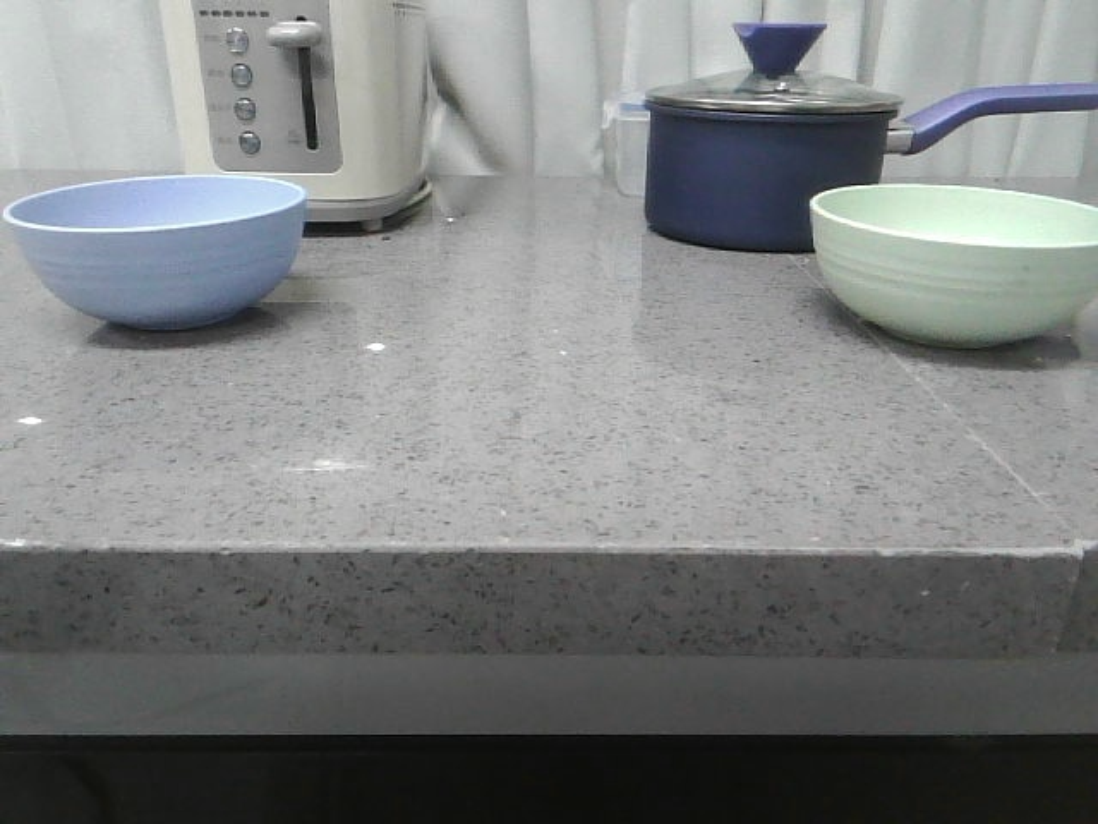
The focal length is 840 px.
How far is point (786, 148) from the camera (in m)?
0.520
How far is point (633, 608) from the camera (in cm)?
25.1
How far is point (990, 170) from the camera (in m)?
0.850
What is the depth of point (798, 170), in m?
0.524
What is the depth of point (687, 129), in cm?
53.9
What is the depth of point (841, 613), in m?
0.252
